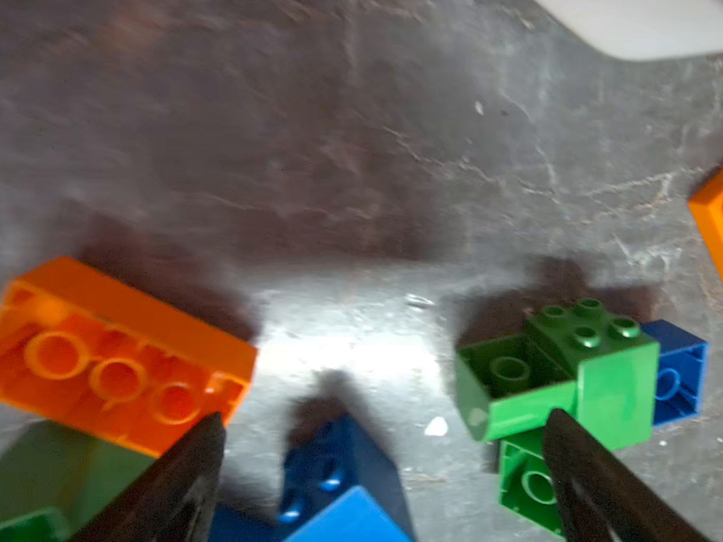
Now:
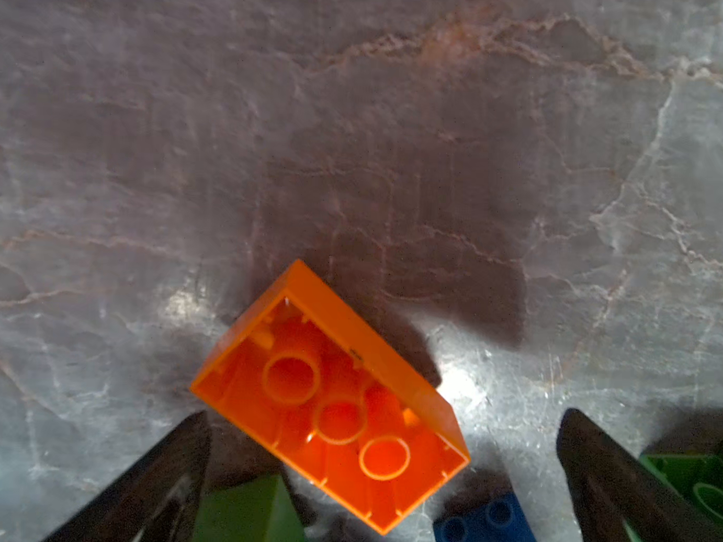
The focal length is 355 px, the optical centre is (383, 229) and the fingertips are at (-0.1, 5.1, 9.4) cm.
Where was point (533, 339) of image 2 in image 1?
[311, 269]
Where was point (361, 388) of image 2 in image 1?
[127, 343]
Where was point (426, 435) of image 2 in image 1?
[206, 375]
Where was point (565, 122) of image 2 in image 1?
[263, 72]
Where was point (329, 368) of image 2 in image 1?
[94, 338]
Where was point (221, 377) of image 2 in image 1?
out of view
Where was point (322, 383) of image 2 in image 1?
[90, 353]
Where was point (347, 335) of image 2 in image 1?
[97, 305]
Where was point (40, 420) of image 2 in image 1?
out of view
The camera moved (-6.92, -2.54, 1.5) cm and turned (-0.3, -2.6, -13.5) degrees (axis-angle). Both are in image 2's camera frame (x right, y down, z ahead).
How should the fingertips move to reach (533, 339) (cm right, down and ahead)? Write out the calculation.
In image 1: (311, 269)
Lens distortion: small
Corrected for the turn = (311, 269) rotated by (0.3, 2.6, 13.5) degrees = (320, 251)
Parallax in x = 320 - 533 = -213 px
Pixels from centre = 320 - 383 = -63 px
Depth = (focal length * move right - pixels from centre * move ahead) / parallax = (355 * (-6.92) - (-63) * 1.5) / (-213) = (-2456.6 - (-94.5)) / (-213) = -2362.1 / (-213) = 11.1 cm
Right of the camera ≈ 4.7 cm
Down from the camera ≈ 3.2 cm
From the fingertips = (right, down, depth) - fingertips = (4.7, 3.2, 11.1) - (-0.1, 5.1, 9.4) = (4.8, -1.9, 1.7) cm
Would closing now pinch that exact spot? no
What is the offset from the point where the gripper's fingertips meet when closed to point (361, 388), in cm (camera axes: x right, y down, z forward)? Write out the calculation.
In image 1: (127, 343)
Lens distortion: small
Corrected for the turn = (127, 343) rotated by (0.3, 2.6, 13.5) degrees = (133, 278)
Parallax in x = 133 - 361 = -228 px
Pixels from centre = 133 - 383 = -250 px
Depth = (focal length * move right - pixels from centre * move ahead) / parallax = (355 * (-6.92) - (-250) * 1.5) / (-228) = (-2456.6 - (-375)) / (-228) = -2081.6 / (-228) = 9.1 cm
Right of the camera ≈ -0.6 cm
Down from the camera ≈ 3.8 cm
From the fingertips = (right, down, depth) - fingertips = (-0.6, 3.8, 9.1) - (-0.1, 5.1, 9.4) = (-0.5, -1.3, -0.3) cm
Would closing now pinch that exact spot? maybe
